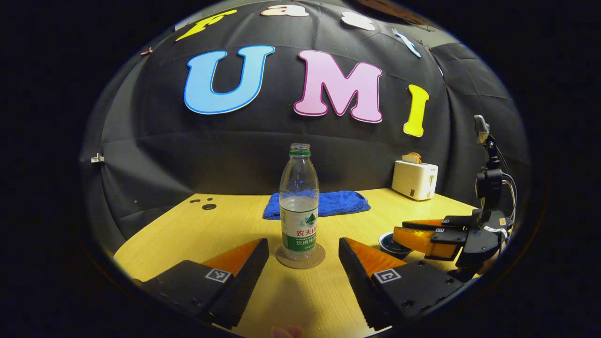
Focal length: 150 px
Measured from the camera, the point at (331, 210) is 43.9 cm away.
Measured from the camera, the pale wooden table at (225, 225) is 34.9 cm away.
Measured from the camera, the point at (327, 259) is 25.0 cm away.
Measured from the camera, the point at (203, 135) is 40.1 cm away.
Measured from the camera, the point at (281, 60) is 35.0 cm away.
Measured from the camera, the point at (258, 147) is 45.0 cm away.
